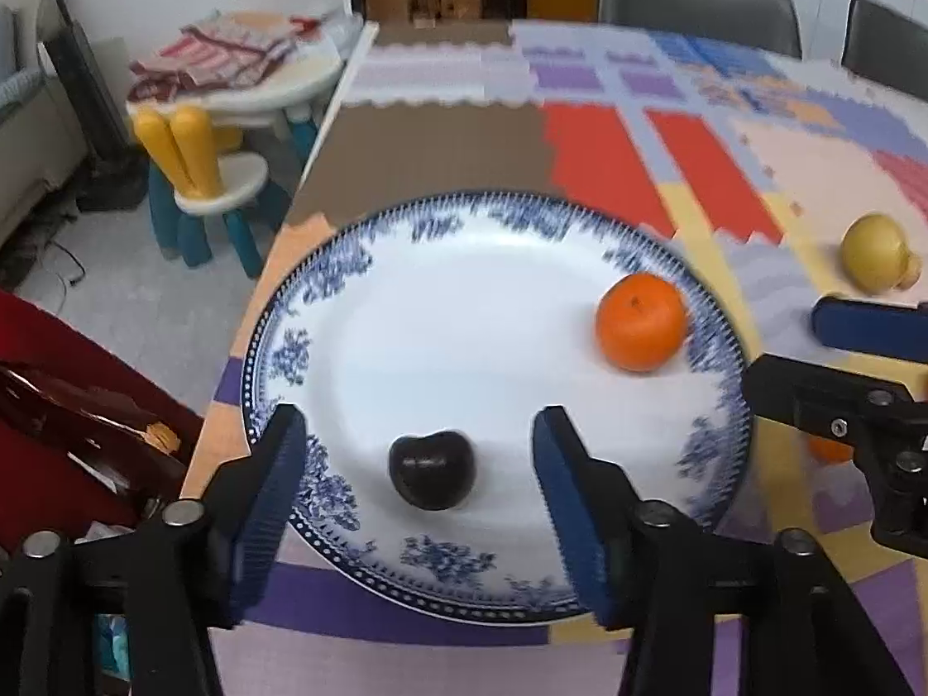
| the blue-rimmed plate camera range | 5.4 in |
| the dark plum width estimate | 1.1 in |
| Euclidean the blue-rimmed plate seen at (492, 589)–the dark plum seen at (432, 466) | 1.8 in |
